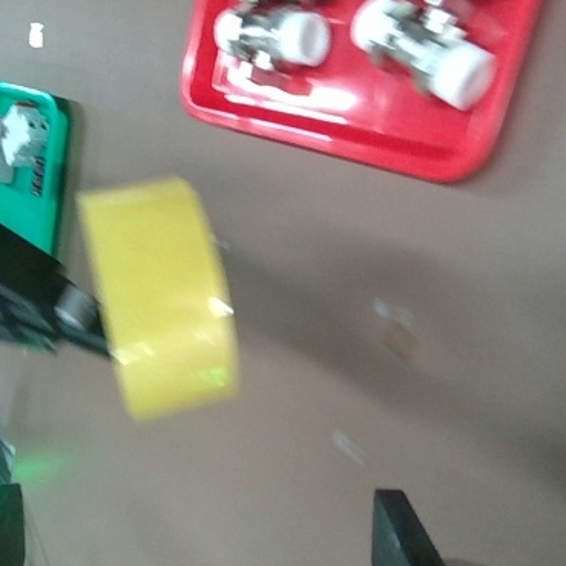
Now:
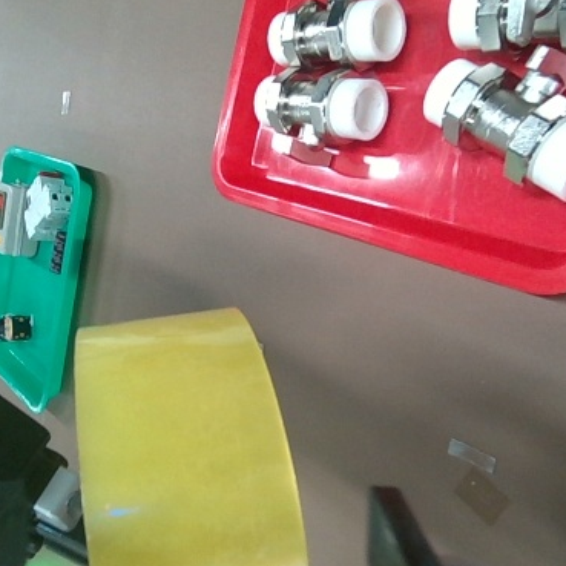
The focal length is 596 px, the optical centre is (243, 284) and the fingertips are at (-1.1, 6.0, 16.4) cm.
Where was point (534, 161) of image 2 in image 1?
[435, 79]
